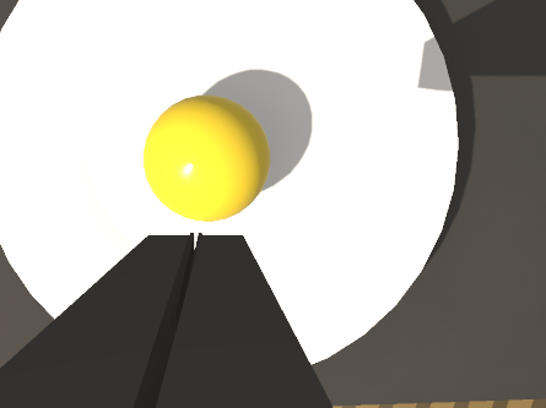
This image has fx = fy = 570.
**Question:** What move in the plane at right angles to the fingers makes the tool tip face the plate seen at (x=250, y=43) head-on? A rough figure will do. Answer in a sentence.
**Answer:** The in-plane displacement between the gripper axis and the plate amounts to 0.01 m to the right and 0.02 m up.

**Question:** What is the projected distance from the fingertips to the ball along the approach direction? A rough figure will do. Answer in a sentence.
**Answer:** Counting only the direction the gripper points, the ball is ahead of the jaw tips by 0.08 m.

**Question:** point (x=91, y=76) or point (x=361, y=174) closer to fingers
Answer in a sentence.
**Answer:** Between point (x=91, y=76) and point (x=361, y=174), the end effector is closest to point (x=361, y=174).

**Question:** How far in front of the end effector tip, along its axis, is the plate? A rough figure will do. Answer in a sentence.
**Answer:** The fingertips would come level with the plate after a forward move of 0.13 m.

